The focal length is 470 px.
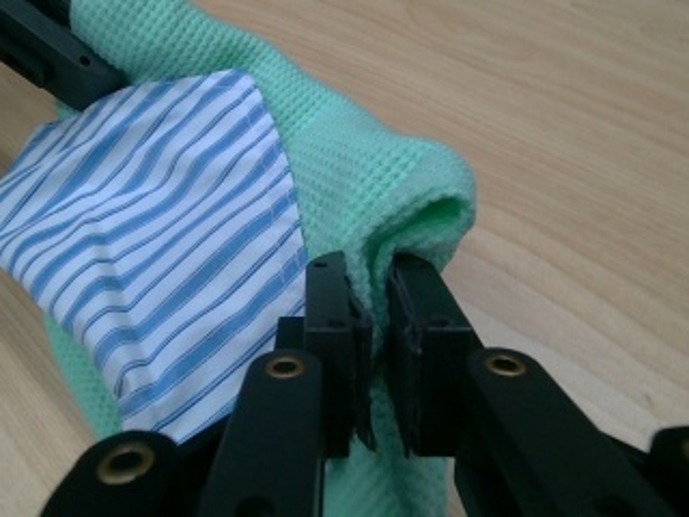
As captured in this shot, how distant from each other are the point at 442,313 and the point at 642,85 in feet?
0.733

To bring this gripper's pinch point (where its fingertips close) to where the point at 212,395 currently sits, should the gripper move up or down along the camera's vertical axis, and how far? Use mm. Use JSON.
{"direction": "down", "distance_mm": 22}

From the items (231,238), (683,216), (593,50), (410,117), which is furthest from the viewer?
(593,50)

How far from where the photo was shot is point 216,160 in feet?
0.445

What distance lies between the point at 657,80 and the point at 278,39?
0.195 metres

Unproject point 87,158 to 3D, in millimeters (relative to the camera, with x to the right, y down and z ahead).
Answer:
(-79, -31, 140)

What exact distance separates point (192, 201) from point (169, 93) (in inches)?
1.41

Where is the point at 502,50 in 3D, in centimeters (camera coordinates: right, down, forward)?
(8.3, -11.0, 24.9)

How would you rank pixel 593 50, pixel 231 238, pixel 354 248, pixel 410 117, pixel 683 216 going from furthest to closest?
pixel 593 50
pixel 410 117
pixel 683 216
pixel 231 238
pixel 354 248

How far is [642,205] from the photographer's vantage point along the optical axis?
7.60 inches

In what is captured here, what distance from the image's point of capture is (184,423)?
94 mm

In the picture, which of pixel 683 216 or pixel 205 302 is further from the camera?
pixel 683 216

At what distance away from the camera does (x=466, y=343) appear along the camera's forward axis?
7.2cm

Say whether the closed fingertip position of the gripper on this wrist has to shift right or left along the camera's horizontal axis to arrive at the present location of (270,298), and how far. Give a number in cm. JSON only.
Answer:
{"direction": "left", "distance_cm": 2.2}

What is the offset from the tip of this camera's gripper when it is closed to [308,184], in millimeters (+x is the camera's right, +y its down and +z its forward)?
(-13, -25, 4)

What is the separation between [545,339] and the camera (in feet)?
0.538

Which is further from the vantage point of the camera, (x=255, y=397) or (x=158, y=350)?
(x=158, y=350)

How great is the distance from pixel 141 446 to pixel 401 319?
0.045 metres

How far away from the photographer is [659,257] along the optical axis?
0.591 feet

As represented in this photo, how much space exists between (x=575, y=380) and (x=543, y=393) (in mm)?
108

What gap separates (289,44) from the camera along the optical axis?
10.04 inches

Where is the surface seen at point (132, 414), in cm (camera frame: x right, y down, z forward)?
(-4.5, 3.3, 9.7)

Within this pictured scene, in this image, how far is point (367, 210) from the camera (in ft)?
0.306

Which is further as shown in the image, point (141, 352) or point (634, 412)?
point (634, 412)

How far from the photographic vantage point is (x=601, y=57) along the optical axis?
24.4cm

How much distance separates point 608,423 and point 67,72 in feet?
0.643

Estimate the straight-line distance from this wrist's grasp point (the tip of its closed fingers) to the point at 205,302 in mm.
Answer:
39
